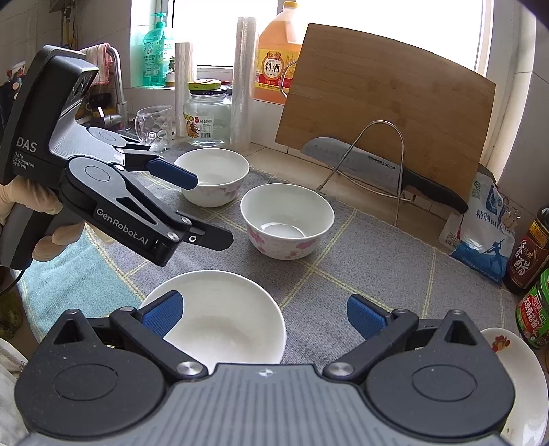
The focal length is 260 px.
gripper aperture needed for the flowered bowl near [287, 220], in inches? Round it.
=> 4
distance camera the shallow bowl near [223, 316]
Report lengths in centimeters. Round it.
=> 22
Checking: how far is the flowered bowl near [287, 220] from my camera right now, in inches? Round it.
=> 13
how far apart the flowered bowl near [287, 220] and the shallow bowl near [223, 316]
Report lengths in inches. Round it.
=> 6
